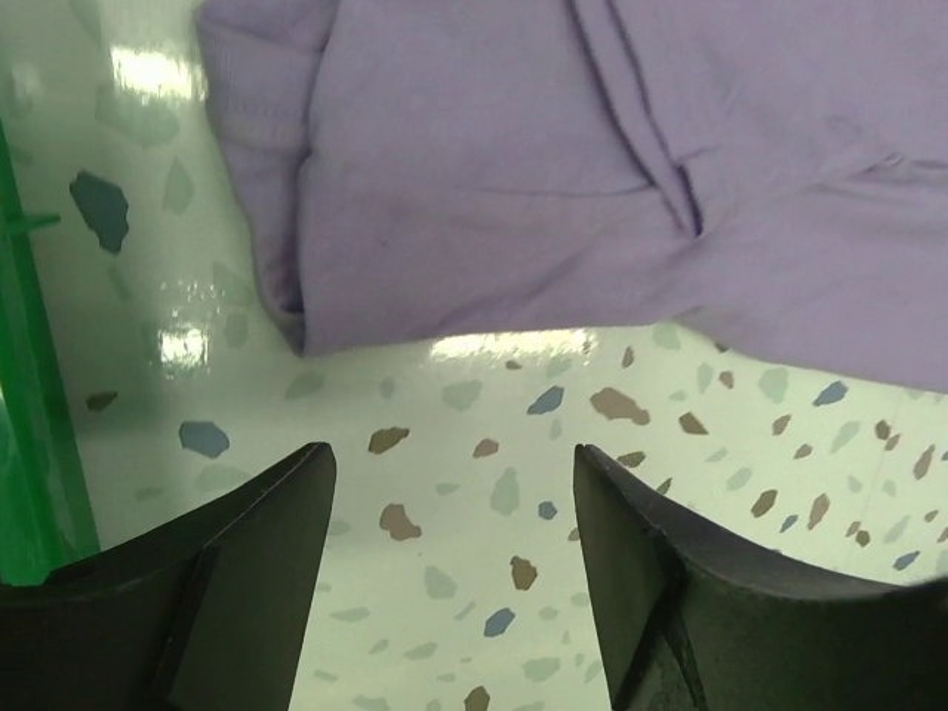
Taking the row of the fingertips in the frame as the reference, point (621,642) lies below it.
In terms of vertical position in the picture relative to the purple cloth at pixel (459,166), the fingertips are further down.
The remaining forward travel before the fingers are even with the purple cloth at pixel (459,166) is 3.4 inches.
